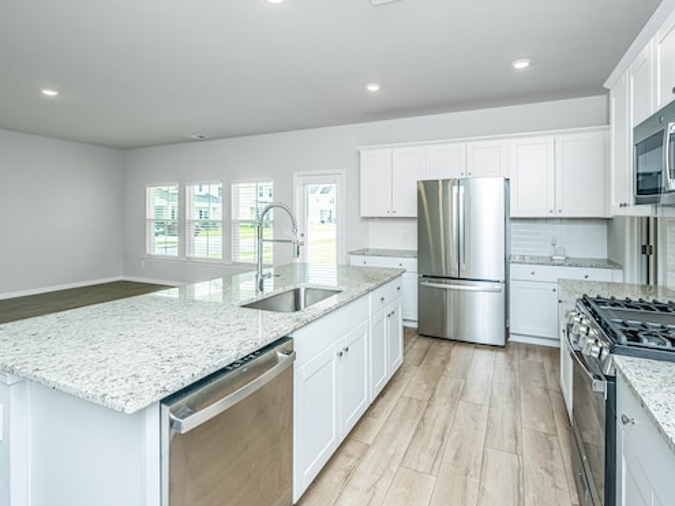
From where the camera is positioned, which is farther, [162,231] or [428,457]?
[162,231]

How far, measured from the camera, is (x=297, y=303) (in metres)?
2.66

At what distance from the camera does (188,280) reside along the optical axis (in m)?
7.36

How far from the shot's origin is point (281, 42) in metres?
2.96

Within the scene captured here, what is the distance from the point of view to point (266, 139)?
6.32 metres

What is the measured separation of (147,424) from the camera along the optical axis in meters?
1.04

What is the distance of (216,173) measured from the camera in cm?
690

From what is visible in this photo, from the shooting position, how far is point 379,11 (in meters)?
2.50

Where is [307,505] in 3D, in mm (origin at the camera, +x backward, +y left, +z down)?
(-1846, 140, 1191)

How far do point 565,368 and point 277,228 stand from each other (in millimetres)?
4639

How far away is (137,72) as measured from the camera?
11.8ft

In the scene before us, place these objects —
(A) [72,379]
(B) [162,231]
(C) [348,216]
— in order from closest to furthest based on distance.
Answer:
1. (A) [72,379]
2. (C) [348,216]
3. (B) [162,231]

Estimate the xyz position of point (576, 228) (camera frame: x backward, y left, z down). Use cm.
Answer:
(-428, -270, -28)

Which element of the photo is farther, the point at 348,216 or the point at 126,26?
the point at 348,216

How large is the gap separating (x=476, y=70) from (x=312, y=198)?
3.14 meters

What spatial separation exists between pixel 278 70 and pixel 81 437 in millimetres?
3259

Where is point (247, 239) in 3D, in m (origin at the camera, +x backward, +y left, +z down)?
(-6.79, 1.59, -0.25)

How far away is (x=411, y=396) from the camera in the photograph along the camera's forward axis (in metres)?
2.94

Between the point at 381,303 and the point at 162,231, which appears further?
the point at 162,231

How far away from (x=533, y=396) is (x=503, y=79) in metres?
2.90

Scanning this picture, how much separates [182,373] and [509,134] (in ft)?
14.1

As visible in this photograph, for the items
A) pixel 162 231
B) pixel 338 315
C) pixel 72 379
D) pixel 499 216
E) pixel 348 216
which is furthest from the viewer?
pixel 162 231

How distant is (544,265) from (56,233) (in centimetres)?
777
